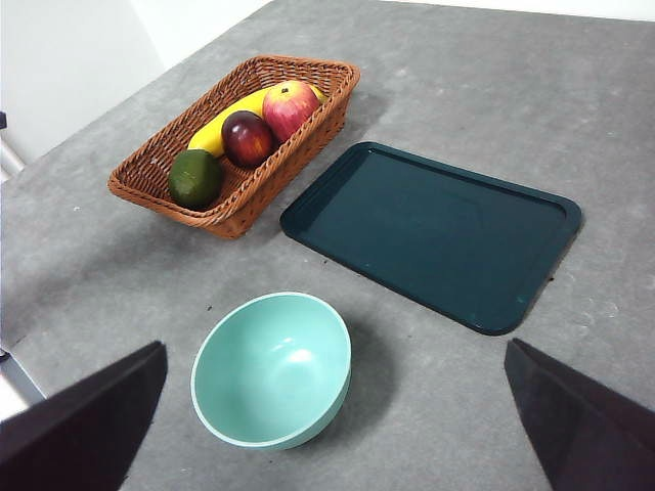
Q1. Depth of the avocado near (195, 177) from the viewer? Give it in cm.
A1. Estimated at 51.0 cm.

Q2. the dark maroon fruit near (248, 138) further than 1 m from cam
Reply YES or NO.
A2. NO.

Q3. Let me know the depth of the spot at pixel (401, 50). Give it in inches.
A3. It's about 27.8 in away.

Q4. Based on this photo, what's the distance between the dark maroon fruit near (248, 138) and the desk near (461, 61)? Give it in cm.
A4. About 32.8 cm apart.

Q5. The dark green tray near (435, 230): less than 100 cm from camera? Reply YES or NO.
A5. YES.

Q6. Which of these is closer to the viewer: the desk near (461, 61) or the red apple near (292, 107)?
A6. The closer one is the red apple.

